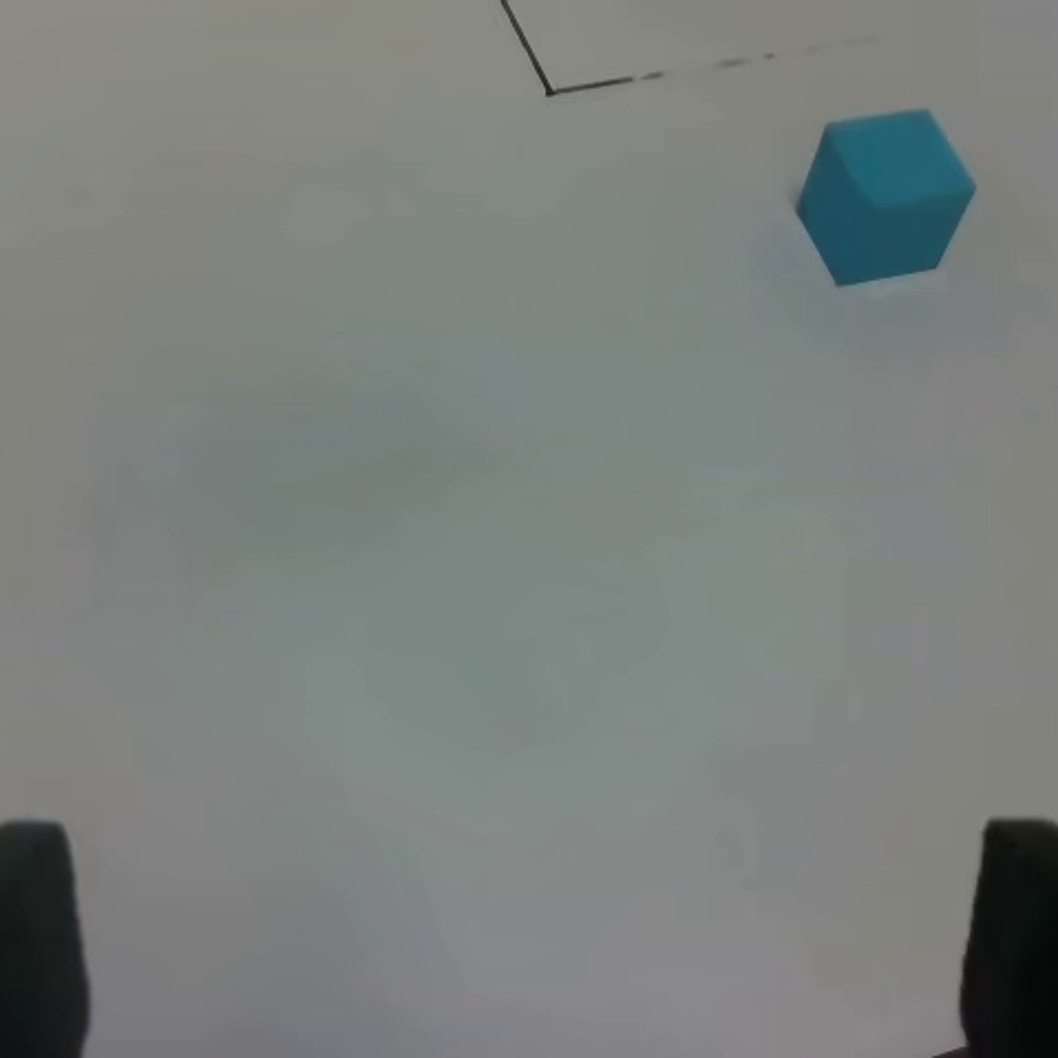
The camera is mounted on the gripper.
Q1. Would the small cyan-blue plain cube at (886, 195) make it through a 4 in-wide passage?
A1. yes

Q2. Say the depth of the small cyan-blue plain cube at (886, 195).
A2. I'd estimate 43.7 cm.

